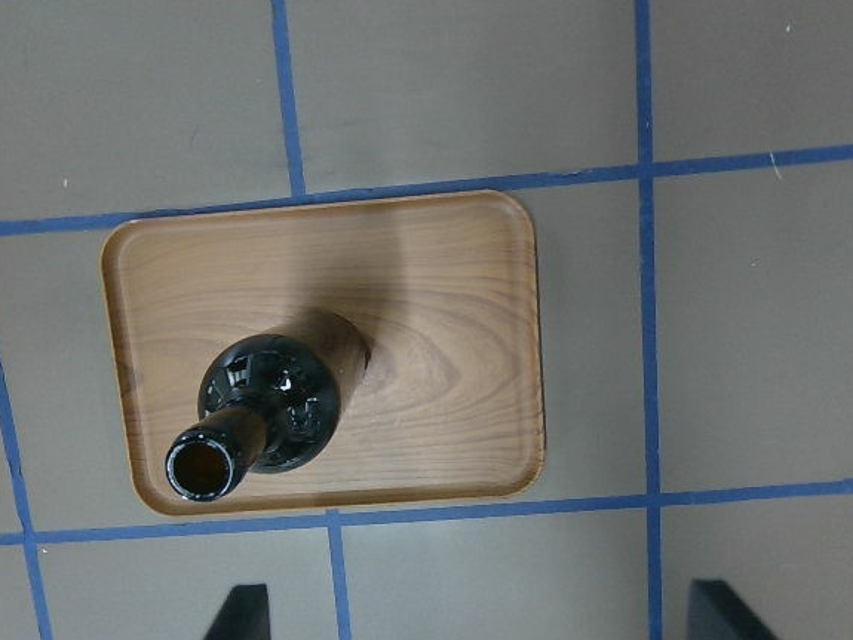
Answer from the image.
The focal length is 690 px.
Hand frame: the tray at (432,275)'s up/down offset from the tool axis?
1. 7.5 centimeters down 2. 7.5 centimeters up
2
Hand frame: the bottle at (276,391)'s up/down offset from the tool axis?
1.9 centimeters up
Is the bottle at (276,391) further left than the gripper is?
1. Yes 2. No
1
How far does the TCP still need to travel forward to reach the level of the tray at (432,275)?
1. 18.5 centimeters 2. 34.5 centimeters
2
